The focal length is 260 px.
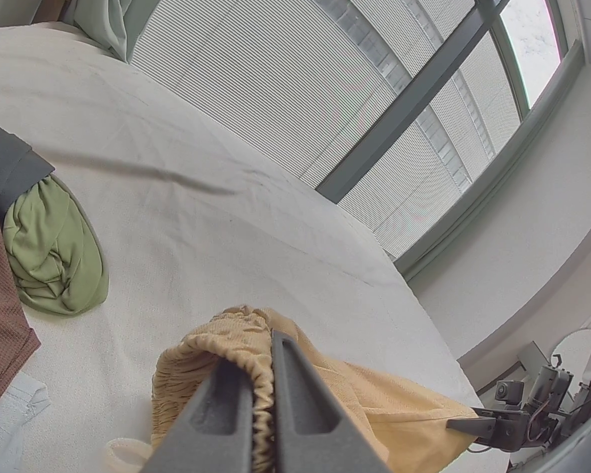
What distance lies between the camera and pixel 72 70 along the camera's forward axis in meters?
0.403

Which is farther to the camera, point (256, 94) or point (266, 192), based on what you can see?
point (256, 94)

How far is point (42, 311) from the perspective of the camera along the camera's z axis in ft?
0.517

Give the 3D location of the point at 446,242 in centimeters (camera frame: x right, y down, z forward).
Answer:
(116.8, 6.8, 190.3)

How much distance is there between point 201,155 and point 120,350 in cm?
54.3

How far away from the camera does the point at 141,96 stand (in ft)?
2.003

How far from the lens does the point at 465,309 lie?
1733 mm

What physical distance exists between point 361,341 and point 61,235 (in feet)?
1.794

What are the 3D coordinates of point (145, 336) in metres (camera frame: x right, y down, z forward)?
(-0.145, 0.104, 0.227)

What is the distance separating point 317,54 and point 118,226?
3.873ft

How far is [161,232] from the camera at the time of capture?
340 millimetres

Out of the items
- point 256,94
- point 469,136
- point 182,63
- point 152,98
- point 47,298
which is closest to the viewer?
point 47,298

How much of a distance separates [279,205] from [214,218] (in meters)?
0.345

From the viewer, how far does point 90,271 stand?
0.196 m

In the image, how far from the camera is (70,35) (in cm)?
47.8

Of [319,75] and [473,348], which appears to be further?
[473,348]

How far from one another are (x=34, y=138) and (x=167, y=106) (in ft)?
1.853

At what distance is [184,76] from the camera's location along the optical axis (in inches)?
35.39

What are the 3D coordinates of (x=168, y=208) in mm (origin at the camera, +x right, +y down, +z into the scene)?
(-203, -42, 384)

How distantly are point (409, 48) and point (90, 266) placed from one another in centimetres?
166.9

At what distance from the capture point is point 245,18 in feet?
2.723

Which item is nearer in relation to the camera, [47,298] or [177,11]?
[47,298]

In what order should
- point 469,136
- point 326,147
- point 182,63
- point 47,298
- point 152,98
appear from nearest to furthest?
point 47,298
point 152,98
point 182,63
point 326,147
point 469,136
